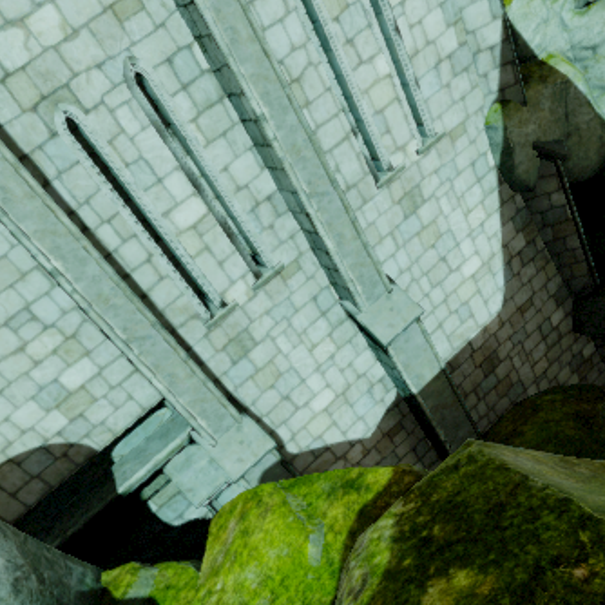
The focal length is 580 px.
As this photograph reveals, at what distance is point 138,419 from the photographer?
9.99 meters

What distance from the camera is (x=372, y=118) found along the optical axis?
918cm

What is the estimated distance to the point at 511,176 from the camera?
10477mm

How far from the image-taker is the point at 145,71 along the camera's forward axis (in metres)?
7.64

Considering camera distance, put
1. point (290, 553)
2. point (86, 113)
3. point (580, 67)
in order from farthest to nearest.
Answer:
point (580, 67) → point (86, 113) → point (290, 553)

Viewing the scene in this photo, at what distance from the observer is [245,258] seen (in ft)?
28.5

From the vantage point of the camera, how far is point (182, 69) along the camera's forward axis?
308 inches

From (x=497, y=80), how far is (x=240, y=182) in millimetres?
4662

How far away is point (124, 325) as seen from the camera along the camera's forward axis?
24.6 feet

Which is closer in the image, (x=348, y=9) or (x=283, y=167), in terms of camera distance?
(x=283, y=167)

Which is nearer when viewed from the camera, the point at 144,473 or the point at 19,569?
the point at 19,569

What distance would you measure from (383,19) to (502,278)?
4769 mm

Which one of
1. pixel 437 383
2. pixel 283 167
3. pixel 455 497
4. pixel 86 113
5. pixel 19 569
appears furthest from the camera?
pixel 437 383

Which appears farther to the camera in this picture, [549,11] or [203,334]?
[549,11]

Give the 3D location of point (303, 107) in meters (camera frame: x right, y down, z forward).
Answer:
(0.08, -2.56, 8.64)

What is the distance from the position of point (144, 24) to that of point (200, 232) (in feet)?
7.74

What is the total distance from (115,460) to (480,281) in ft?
23.4

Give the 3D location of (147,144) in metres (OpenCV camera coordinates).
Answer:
(-1.83, -1.83, 7.79)

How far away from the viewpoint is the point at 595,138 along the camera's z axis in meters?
10.6

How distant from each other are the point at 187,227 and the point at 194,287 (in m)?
1.50

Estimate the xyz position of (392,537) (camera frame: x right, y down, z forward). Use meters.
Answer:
(0.52, 1.37, 3.15)

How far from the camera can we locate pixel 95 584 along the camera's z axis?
6.39 m

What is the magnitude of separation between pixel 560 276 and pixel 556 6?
180 inches
